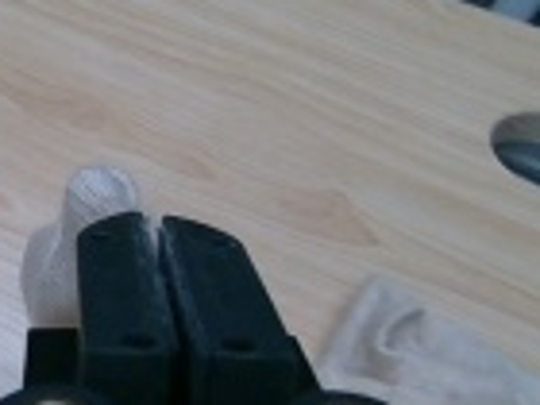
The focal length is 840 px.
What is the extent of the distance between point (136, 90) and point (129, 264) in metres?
0.284

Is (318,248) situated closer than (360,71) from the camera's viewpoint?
Yes

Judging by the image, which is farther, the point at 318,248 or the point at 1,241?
the point at 318,248

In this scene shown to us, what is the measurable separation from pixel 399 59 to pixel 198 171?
123 millimetres

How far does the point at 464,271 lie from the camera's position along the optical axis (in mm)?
330

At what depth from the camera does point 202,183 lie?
1.109 feet

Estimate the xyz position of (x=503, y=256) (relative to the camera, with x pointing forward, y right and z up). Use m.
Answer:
(0.339, 0.084, -0.021)

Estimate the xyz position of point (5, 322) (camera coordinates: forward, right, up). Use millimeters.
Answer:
(275, -90, -41)

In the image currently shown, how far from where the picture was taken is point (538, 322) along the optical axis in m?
0.320

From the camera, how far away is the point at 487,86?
409 millimetres

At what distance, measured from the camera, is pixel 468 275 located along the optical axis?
0.329 m

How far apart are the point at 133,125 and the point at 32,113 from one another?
0.043 meters

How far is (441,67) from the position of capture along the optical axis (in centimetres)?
41.5

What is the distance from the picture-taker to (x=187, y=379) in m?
0.081

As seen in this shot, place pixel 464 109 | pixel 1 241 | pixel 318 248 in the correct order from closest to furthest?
pixel 1 241 < pixel 318 248 < pixel 464 109

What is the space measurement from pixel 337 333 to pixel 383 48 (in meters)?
0.173

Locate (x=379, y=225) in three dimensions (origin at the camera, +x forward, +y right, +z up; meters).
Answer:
(0.338, 0.040, -0.009)

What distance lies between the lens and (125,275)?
0.091 meters

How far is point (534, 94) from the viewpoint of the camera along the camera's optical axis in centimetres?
41.0

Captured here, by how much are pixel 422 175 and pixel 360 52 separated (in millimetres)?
81

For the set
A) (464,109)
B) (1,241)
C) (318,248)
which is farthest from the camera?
(464,109)

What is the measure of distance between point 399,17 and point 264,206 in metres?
0.151
